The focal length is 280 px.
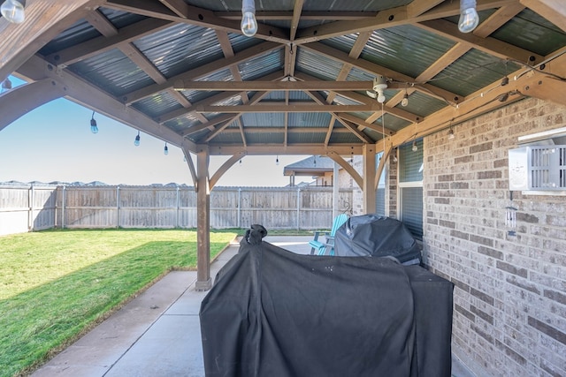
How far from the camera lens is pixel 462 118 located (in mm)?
2926

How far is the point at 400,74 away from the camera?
114 inches

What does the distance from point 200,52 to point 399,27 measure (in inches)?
70.3

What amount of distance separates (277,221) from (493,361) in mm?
9469

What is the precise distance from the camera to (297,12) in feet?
6.55

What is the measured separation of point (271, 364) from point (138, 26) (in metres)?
2.33

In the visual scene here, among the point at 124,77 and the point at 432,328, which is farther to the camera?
the point at 124,77

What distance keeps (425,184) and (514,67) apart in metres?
1.99

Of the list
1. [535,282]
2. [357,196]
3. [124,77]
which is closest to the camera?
[535,282]

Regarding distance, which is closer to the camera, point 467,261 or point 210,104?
point 467,261

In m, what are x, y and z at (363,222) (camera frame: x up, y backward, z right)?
(-0.48, -4.04, 1.15)

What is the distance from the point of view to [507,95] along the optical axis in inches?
89.4

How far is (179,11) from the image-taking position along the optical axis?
6.23 feet

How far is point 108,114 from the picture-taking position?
109 inches

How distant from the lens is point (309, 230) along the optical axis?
37.9 feet

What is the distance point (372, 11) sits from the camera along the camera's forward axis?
204cm

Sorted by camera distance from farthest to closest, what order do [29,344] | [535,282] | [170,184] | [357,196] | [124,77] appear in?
[170,184] > [357,196] > [29,344] > [124,77] > [535,282]

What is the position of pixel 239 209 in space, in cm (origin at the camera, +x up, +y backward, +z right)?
(-88, -1177, -181)

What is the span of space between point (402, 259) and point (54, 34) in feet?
12.5

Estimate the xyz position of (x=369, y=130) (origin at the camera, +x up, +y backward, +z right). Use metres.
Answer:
(1.07, -5.21, 1.58)

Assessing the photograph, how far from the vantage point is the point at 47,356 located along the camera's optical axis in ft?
10.1

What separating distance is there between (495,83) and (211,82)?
260cm

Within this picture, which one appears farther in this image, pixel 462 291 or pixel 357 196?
pixel 357 196
